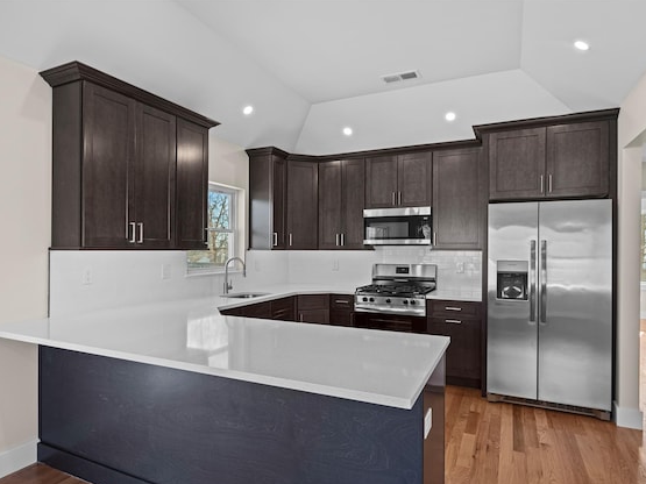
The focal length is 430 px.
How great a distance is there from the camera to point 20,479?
250cm

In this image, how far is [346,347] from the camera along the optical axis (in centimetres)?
194

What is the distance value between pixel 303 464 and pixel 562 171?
325cm

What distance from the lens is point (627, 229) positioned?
3.35 metres

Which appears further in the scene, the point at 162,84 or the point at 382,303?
the point at 382,303

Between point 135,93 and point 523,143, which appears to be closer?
point 135,93

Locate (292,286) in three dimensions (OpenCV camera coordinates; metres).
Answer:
(-0.36, 0.53, 5.02)

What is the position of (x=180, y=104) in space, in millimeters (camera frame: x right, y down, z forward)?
(-1183, -1147, 3555)

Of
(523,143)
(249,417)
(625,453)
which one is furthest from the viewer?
(523,143)

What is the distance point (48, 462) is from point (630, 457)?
3.74m

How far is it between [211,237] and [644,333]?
6.53 metres

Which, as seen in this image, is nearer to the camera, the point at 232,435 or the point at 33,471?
the point at 232,435

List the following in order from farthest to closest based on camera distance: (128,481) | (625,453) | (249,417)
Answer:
(625,453)
(128,481)
(249,417)

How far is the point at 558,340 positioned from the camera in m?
3.59

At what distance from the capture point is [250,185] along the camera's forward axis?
484 cm

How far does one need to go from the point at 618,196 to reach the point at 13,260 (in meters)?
4.37

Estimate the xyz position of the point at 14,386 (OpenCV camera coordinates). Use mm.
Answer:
(-1877, 881, 2592)

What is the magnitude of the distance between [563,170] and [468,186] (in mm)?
940

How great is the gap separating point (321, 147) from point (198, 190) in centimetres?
194

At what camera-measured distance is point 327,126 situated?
484 cm

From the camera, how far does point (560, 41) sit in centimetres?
293

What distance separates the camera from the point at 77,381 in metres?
2.51

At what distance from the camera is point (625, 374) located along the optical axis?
3.35 m
